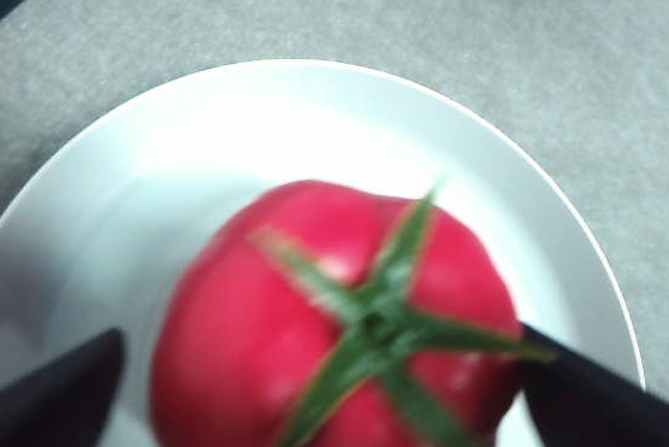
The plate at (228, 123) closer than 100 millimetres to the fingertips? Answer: yes
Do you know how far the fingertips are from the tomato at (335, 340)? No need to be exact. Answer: 3 centimetres
